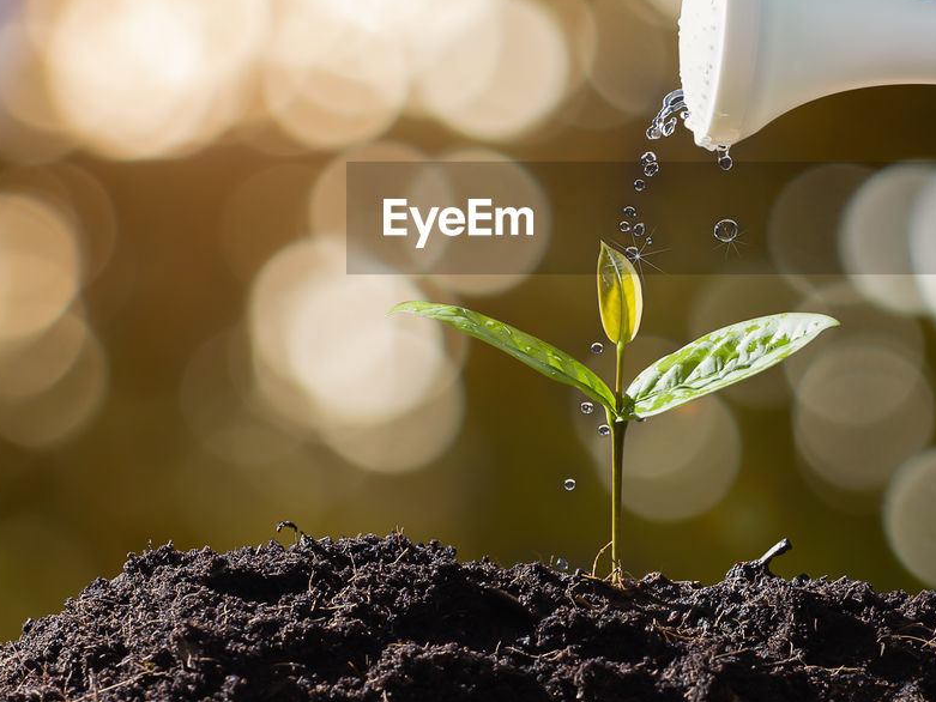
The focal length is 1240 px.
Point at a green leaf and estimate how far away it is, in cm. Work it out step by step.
Position in the image: (517, 346)
Endpoints: (400, 303), (613, 393)
Size in pixels = √((613 - 400)² + (393 - 303)²) = 231 px
Physical size ≈ 5.2 cm
Depth = focal length · physical size / size in pixels = 1240 · 5.2 / 231 = 27.9 cm
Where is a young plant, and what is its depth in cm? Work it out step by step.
Position in the image: (652, 380)
Endpoints: (391, 309), (833, 325)
Size in pixels = √((833 - 391)² + (325 - 309)²) = 442 px
Physical size ≈ 10.2 cm
Depth = focal length · physical size / size in pixels = 1240 · 10.2 / 442 = 28.6 cm
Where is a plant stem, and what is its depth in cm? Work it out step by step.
Position in the image: (615, 465)
Endpoints: (615, 581), (619, 342)
Size in pixels = √((619 - 615)² + (581 - 342)²) = 239 px
Physical size ≈ 5.6 cm
Depth = focal length · physical size / size in pixels = 1240 · 5.6 / 239 = 29.1 cm
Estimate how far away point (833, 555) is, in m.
0.429
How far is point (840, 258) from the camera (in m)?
0.427
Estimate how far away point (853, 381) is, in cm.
42.9
